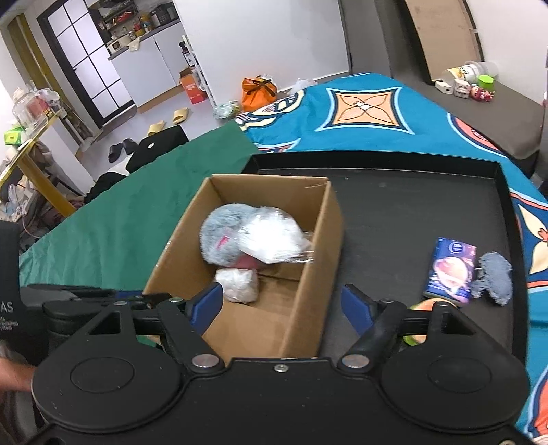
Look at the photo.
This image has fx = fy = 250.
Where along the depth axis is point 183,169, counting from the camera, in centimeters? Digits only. 52.1
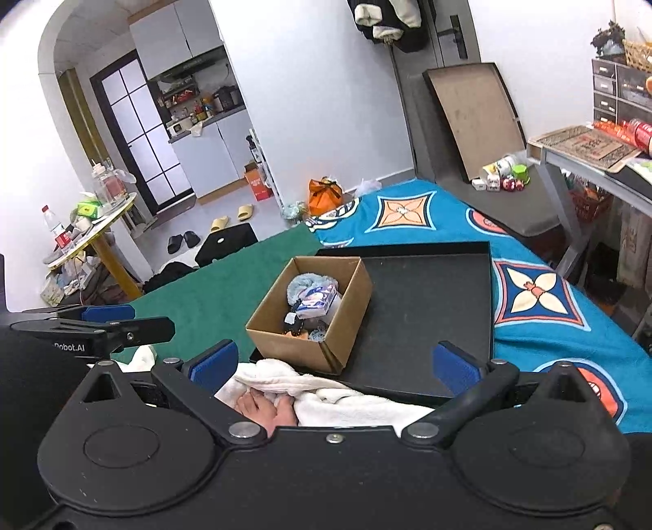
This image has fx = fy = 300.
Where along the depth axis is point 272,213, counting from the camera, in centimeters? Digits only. 213.6
